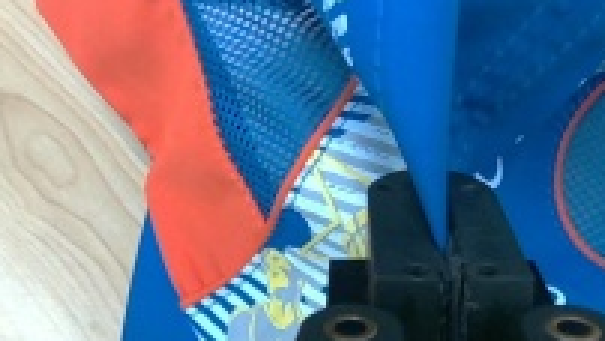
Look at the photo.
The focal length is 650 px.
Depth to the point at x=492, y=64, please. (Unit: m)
roughly 0.125 m
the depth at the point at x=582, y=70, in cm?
roughly 13.1 cm
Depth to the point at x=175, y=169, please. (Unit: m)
roughly 0.160 m
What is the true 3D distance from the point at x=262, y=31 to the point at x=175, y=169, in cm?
roughly 3.9 cm
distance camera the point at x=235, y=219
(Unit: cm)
roughly 14.8 cm
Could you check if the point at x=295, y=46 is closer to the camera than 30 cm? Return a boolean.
true
